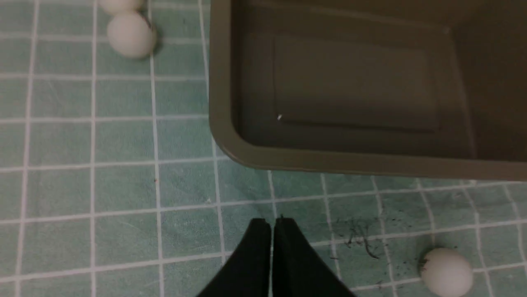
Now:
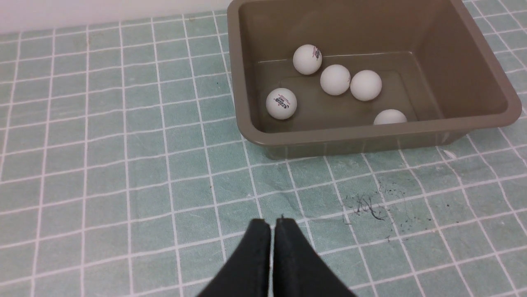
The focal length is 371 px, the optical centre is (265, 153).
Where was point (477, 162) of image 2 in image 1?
[499, 194]
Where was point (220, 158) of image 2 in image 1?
[174, 139]
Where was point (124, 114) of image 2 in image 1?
[33, 44]
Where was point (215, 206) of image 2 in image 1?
[158, 211]
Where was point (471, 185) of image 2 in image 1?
[488, 225]
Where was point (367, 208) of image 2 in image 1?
[361, 239]
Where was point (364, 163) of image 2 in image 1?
[366, 176]
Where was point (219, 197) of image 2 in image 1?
[165, 199]
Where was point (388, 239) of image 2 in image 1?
[379, 285]
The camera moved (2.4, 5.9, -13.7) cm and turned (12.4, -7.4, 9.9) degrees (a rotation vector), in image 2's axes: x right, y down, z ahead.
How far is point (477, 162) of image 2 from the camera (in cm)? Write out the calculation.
Same point in image 1: (499, 194)
Lens distortion: small
With the camera's turn undone = (499, 194) rotated by (-12.4, 7.4, -9.9) degrees = (595, 234)
Disparity in x = 595 - 477 = 118 px
Pixels from centre = 595 - 265 = 330 px
Depth = (focal length * move right - pixels from centre * move ahead) / disparity = (371 * 2.4 - 330 * (-13.7)) / 118 = (890.4 - (-4521)) / 118 = 5411.4 / 118 = 45.9 cm
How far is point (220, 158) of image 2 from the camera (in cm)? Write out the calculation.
Same point in image 1: (174, 139)
Lens distortion: small
With the camera's turn undone = (174, 139) rotated by (-12.4, 7.4, -9.9) degrees = (228, 231)
Disparity in y = 231 - 158 = 73 px
Pixels from centre = 231 - 153 = 78 px
Depth = (focal length * move down - pixels from centre * move ahead) / disparity = (371 * 5.9 - 78 * (-13.7)) / 73 = (2188.9 - (-1068.6)) / 73 = 3257.5 / 73 = 44.6 cm
